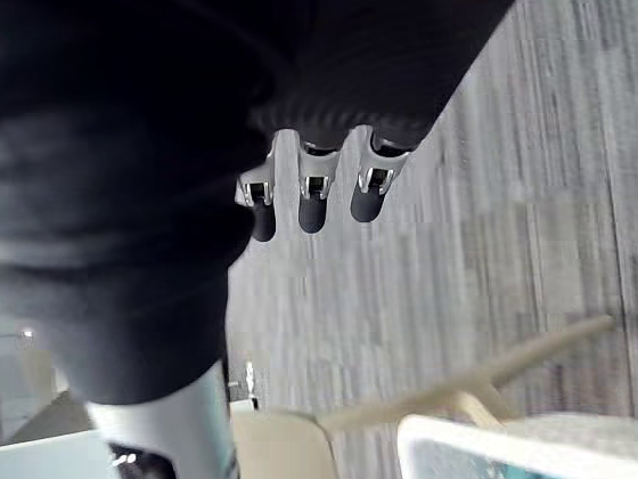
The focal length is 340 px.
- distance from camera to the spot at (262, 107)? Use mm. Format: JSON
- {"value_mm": 66}
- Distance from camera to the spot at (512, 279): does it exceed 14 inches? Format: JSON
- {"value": true}
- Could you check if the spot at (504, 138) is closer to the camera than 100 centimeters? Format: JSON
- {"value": true}
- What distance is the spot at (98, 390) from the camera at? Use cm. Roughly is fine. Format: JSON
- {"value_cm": 6}
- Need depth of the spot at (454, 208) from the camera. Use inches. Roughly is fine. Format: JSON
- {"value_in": 36}
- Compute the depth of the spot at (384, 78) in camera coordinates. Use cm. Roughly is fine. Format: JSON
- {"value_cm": 8}
